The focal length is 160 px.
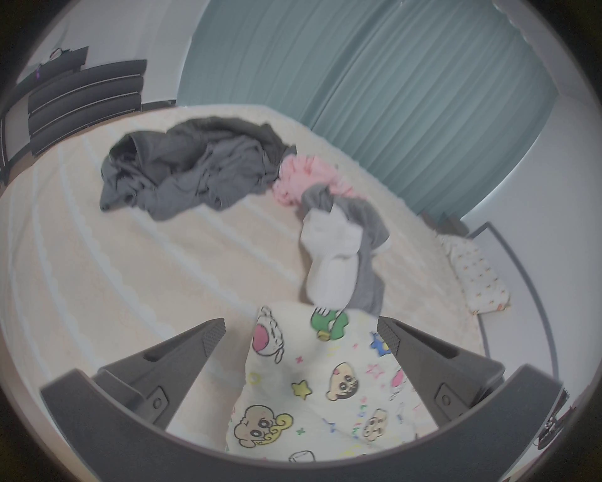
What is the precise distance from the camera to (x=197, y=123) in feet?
0.695

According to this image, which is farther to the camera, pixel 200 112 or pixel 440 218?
pixel 440 218

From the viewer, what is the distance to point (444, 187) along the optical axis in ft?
3.804

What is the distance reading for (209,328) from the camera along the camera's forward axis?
78 millimetres

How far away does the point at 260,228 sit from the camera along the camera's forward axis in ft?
0.885

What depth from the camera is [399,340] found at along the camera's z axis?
0.216ft

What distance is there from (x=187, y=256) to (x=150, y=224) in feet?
0.249

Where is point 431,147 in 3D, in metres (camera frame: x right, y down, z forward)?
(1.071, -0.762, 0.977)

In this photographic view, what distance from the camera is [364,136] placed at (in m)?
1.115

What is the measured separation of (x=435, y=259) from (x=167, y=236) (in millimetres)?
1045

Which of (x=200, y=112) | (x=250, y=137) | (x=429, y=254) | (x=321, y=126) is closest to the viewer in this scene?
(x=250, y=137)

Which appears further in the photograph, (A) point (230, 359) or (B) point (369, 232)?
(B) point (369, 232)

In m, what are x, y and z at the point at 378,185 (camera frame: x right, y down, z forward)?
(0.495, -0.347, 0.929)

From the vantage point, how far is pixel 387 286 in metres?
0.345

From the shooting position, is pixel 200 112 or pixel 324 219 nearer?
pixel 324 219

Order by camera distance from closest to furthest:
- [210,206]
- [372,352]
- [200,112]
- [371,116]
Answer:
[372,352] < [210,206] < [200,112] < [371,116]

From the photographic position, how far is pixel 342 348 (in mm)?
165

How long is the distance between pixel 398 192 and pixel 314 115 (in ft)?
3.277

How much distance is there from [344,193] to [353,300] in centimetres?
26.3

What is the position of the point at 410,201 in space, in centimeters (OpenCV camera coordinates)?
(105.2, -37.4, 133.6)

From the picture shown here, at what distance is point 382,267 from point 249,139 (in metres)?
0.415

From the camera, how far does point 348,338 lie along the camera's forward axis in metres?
0.172

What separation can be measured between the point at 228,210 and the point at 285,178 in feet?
0.491
